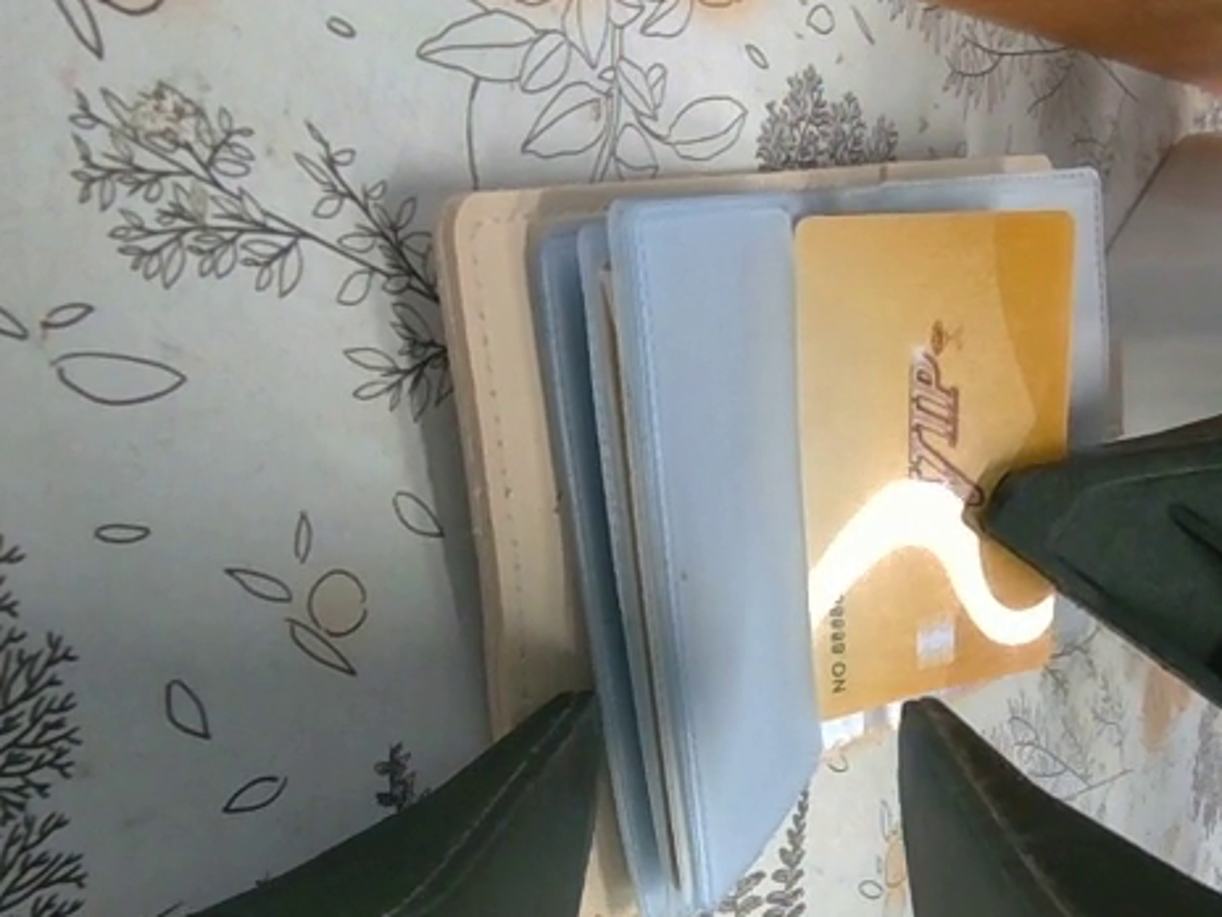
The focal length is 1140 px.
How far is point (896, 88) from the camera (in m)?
0.217
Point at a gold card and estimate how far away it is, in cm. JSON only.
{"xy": [936, 291], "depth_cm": 18.6}
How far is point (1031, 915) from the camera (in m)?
0.077
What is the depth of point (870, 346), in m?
0.182
